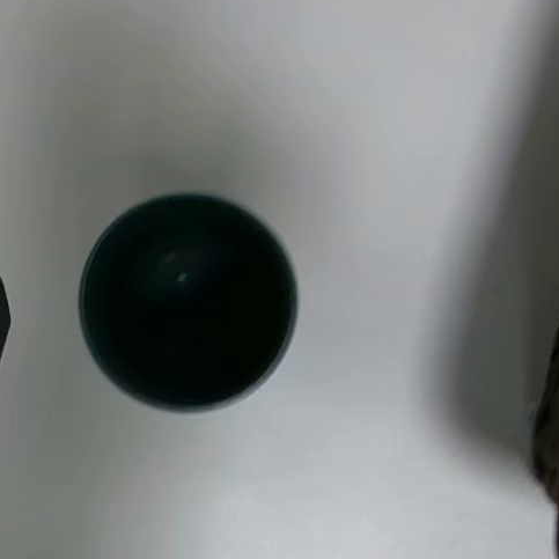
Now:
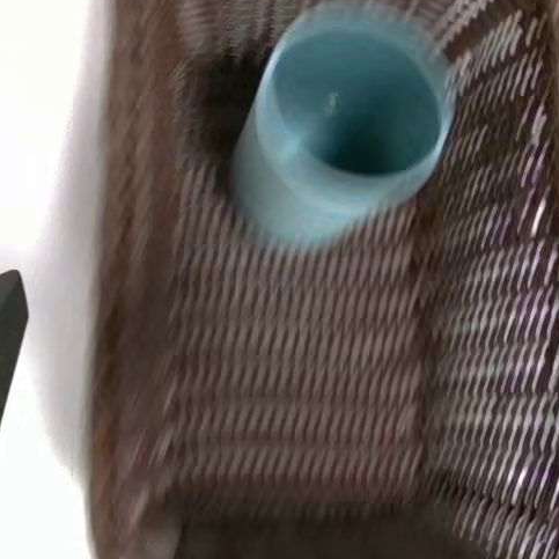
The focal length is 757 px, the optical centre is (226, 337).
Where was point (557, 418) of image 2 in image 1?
out of view
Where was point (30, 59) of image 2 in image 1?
out of view
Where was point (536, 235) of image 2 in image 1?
out of view
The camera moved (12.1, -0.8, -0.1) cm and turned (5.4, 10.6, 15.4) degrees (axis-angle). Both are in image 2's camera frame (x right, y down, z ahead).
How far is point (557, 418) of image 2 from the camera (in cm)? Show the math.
Same point in image 1: out of view, so can't triangulate
Depth by eye ≈ 30.4 cm
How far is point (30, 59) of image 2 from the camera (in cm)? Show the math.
Same point in image 1: out of view, so can't triangulate
Depth by eye ≈ 39.5 cm
